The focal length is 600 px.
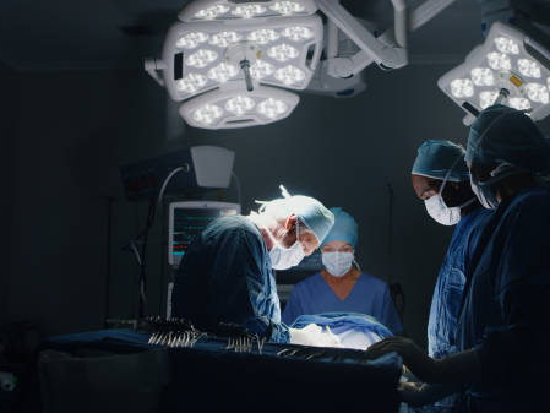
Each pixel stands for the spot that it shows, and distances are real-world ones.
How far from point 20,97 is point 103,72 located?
0.68m

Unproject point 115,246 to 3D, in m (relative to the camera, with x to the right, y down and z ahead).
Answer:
(-1.15, 0.29, 4.40)

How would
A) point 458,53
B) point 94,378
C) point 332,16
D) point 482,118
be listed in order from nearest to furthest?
1. point 94,378
2. point 482,118
3. point 332,16
4. point 458,53

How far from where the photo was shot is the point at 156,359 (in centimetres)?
109

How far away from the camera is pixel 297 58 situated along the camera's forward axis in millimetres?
2169

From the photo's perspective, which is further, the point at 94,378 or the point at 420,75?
the point at 420,75

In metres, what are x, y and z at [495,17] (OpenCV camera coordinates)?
(0.82, -0.70, 2.19)

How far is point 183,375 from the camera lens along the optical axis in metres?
1.12

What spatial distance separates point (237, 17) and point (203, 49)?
0.20 metres

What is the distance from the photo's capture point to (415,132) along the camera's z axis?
165 inches

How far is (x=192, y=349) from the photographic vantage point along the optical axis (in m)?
1.12

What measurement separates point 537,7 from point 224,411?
2082 millimetres

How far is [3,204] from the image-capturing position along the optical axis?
4.44 m

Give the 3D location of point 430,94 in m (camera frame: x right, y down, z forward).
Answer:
(1.10, -0.79, 4.20)

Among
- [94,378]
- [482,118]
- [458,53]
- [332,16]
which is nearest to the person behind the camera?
[94,378]

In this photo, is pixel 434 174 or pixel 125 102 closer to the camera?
pixel 434 174

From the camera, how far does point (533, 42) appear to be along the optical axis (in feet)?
6.77

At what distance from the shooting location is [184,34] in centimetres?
205

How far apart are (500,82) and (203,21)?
116 cm

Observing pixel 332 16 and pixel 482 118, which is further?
pixel 332 16

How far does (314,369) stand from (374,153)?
332 centimetres

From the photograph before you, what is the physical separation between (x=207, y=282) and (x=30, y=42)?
9.42 feet

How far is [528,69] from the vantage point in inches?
86.4
